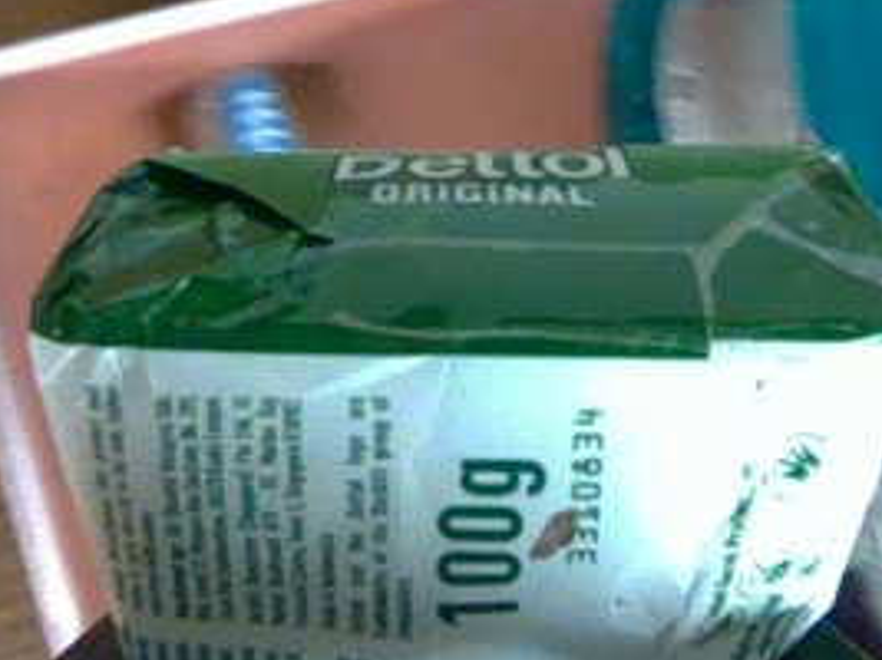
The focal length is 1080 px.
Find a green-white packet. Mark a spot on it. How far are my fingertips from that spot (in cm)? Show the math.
Where the fingertips would meet: pixel (459, 616), depth ≈ 9.5 cm
Green-white packet: pixel (470, 394), depth ≈ 6.1 cm
Ahead = object depth − fingertip depth = 6.1 − 9.5 = -3.4 cm
Right of the fingertips ≈ 0.1 cm
Down from the fingertips ≈ -2.5 cm
Total distance = √(ahead² + right² + down²) = √((-3.4)² + 0.1² + (-2.5)²) = 4.2 cm
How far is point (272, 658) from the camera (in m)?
0.069
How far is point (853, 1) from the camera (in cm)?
18.4
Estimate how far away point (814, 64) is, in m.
0.196
